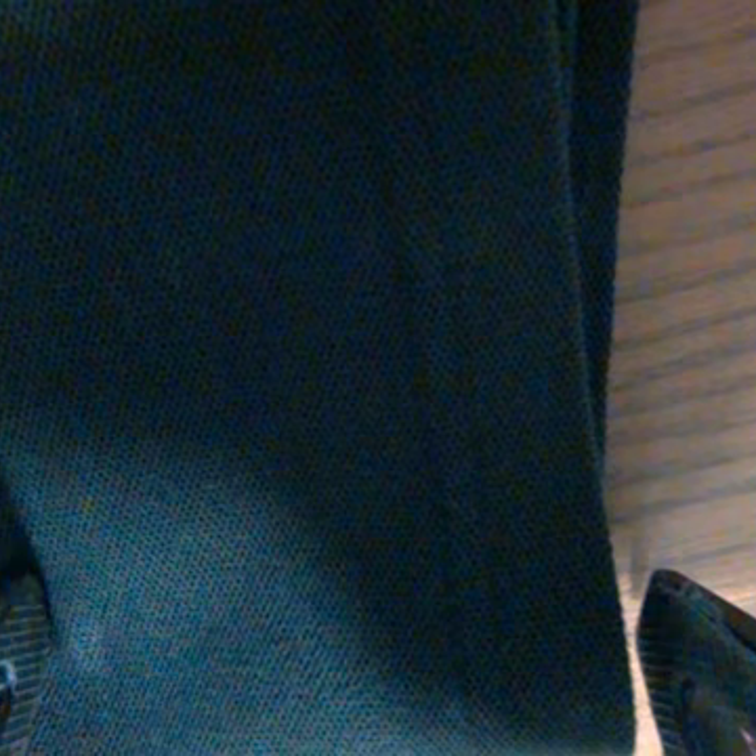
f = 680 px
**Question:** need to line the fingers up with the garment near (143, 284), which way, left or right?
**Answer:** Left.

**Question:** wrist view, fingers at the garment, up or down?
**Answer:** Up.

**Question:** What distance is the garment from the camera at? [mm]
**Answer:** About 79 millimeters.

